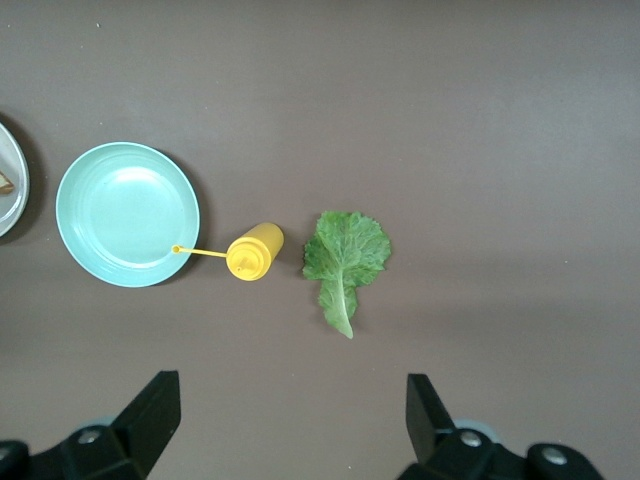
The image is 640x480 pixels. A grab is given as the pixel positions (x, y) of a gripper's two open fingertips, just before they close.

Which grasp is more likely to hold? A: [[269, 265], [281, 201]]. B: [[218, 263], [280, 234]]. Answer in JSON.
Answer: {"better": "B", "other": "finger_hits_object"}

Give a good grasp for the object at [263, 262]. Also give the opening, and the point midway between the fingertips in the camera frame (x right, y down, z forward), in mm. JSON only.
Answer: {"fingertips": [[230, 232], [274, 277]], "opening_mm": 69, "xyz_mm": [-77, 15, 428]}

